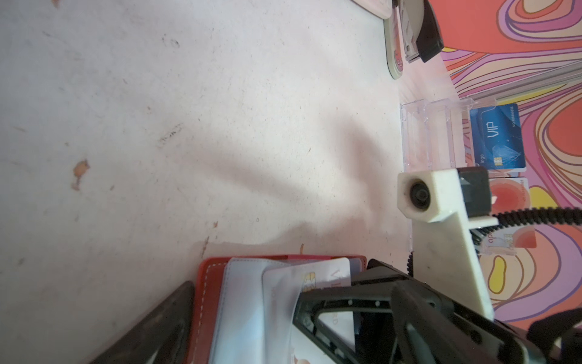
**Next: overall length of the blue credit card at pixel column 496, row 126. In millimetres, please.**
around 83 millimetres

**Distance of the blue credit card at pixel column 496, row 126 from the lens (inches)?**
Somewhere near 11.1 inches.

